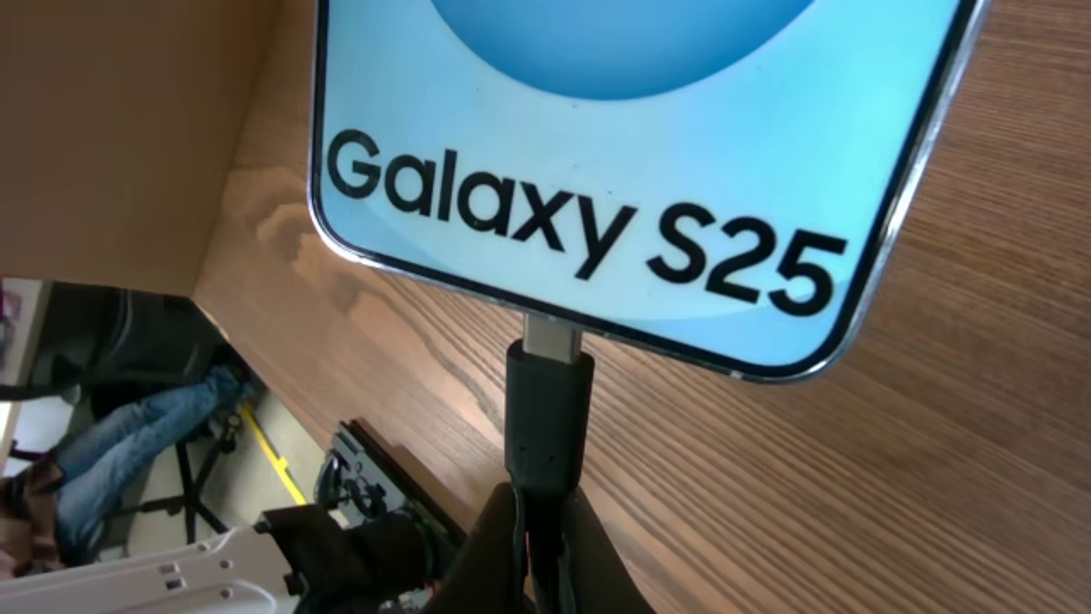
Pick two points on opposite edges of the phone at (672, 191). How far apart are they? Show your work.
True size: about 6.9 cm
Endpoints: (311, 191), (912, 191)
Apparent size = 912 - 311 = 601 px
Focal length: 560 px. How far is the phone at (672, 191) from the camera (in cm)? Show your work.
Distance = focal length * true size / apparent size = 560 * 6.9 / 601 = 6.4 cm
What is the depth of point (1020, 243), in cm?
28.0
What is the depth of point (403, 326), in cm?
53.7
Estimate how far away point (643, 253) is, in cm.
6.1
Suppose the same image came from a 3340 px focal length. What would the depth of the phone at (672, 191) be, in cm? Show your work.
Distance = focal length * true size / apparent size = 3340 * 6.9 / 601 = 38.3 cm
